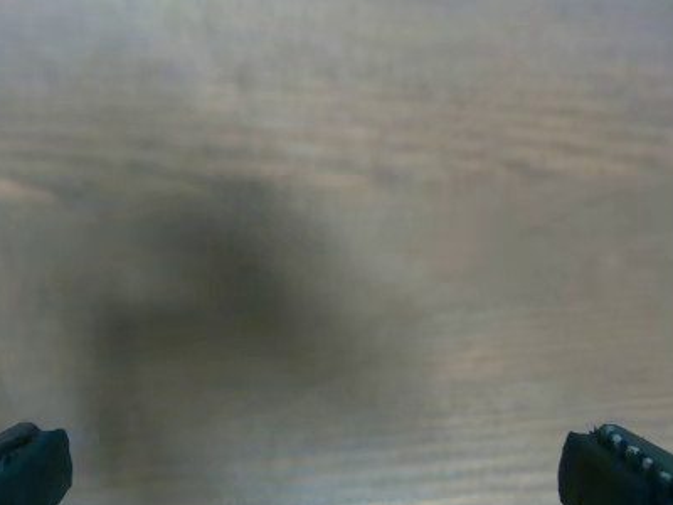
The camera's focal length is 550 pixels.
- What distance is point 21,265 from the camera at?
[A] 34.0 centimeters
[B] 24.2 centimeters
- B
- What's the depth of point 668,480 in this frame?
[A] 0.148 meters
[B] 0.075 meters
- B
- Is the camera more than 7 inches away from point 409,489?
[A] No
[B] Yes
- B
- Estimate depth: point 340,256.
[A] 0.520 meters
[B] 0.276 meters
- B
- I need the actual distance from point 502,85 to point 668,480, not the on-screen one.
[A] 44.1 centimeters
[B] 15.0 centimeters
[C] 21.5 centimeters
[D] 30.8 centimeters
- D
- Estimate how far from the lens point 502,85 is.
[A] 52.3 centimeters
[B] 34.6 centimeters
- B
